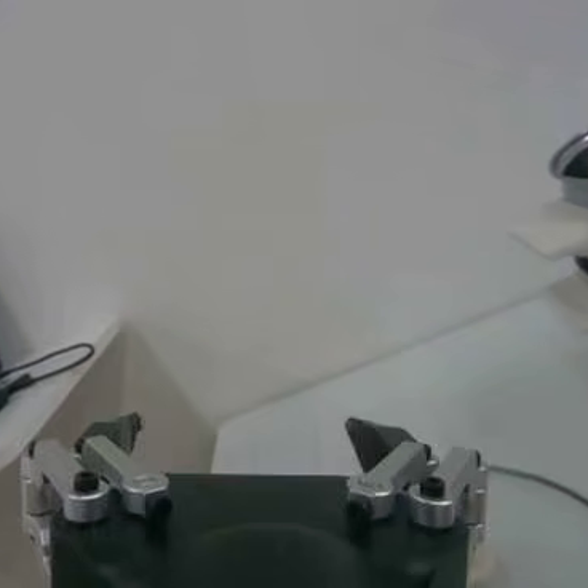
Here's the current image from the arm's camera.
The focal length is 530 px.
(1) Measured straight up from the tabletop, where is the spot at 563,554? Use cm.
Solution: 0.0 cm
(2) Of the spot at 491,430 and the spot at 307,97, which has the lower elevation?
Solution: the spot at 491,430
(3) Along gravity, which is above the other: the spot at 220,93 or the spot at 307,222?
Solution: the spot at 220,93
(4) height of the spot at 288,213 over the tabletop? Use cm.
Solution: 23.4 cm
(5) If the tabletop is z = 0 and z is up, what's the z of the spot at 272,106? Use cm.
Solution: 36.3 cm
